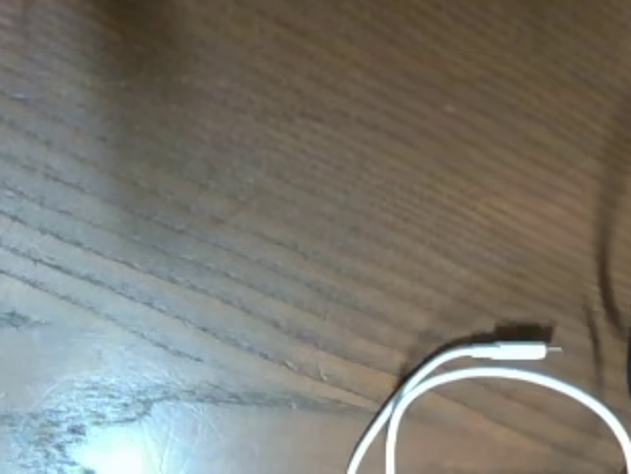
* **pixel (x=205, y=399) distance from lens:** 8.0 in.
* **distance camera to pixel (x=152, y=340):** 7.7 in.
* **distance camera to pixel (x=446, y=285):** 8.3 in.
